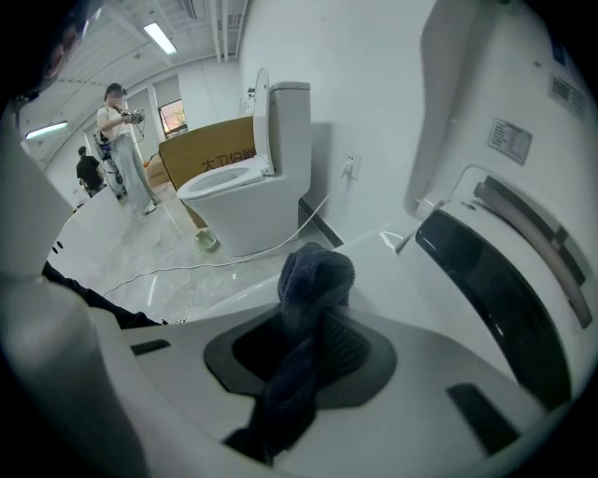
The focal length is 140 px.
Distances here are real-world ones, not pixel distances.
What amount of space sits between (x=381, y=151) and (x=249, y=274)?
73.2 cm

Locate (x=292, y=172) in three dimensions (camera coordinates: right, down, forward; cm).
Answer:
(-3.7, -25.1, 53.7)

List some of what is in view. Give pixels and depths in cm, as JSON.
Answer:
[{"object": "glossy white oval toilet seat", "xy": [245, 175], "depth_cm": 52.5}]

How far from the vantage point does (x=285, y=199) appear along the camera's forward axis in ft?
1.987

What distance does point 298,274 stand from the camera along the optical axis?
9.1cm

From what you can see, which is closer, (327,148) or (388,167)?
(388,167)

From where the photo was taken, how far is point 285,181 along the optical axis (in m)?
0.547

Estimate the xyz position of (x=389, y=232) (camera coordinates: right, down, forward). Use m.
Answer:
(0.092, -0.002, 0.135)

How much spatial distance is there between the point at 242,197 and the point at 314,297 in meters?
0.525

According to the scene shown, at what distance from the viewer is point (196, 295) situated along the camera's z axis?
1.857 feet

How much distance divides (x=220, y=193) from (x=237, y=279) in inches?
16.26

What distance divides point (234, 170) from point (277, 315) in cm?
78.8

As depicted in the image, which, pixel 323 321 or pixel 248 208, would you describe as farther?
pixel 248 208

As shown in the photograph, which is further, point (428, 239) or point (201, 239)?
point (201, 239)

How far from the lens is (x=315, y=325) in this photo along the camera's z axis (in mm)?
89

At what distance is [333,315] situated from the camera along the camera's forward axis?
0.276 ft

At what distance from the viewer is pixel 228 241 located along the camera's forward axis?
65.8 centimetres

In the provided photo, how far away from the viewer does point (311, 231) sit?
2.883 feet
